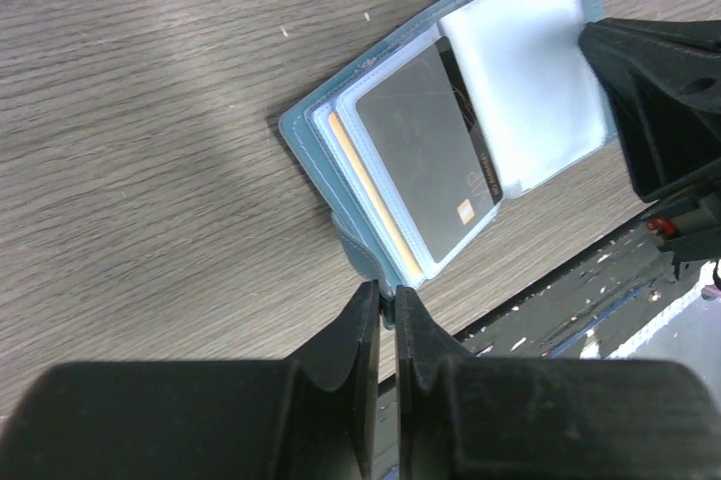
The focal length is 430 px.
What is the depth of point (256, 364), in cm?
3.9
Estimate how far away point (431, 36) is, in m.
0.171
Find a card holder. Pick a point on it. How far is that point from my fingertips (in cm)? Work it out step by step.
Where the fingertips would meet: at (383, 294), depth ≈ 14.9 cm
Card holder: at (426, 137), depth ≈ 18.0 cm
Forward = object depth - fingertip depth = 18.0 - 14.9 = 3.1 cm
Right of the fingertips ≈ 1.7 cm
Down from the fingertips ≈ -6.1 cm
Distance = √(forward² + right² + down²) = √(3.1² + 1.7² + (-6.1)²) = 7.1 cm
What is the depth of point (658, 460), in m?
0.029
